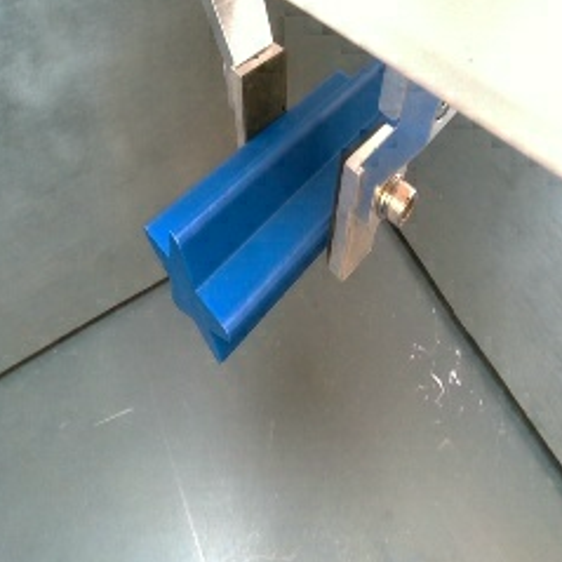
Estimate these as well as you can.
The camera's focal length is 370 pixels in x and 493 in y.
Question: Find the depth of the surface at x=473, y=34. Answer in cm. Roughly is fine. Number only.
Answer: 6

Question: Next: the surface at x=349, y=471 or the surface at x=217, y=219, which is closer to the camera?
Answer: surface at x=217, y=219

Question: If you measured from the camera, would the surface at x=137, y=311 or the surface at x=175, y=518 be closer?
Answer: surface at x=175, y=518

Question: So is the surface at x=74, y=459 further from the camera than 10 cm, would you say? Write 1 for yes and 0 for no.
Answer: 1

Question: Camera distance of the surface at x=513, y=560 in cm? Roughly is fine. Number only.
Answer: 25

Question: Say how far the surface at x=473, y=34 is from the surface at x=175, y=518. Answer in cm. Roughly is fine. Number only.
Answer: 27

